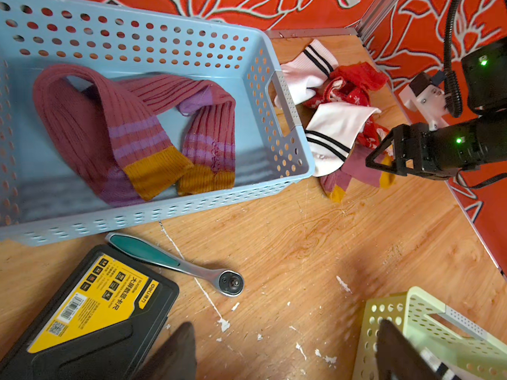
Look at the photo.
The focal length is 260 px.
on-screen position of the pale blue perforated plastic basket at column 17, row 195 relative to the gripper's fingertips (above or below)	above
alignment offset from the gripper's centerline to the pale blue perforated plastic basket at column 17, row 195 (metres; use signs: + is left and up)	[0.242, -0.024]
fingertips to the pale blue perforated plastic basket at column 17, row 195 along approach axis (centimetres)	14.4
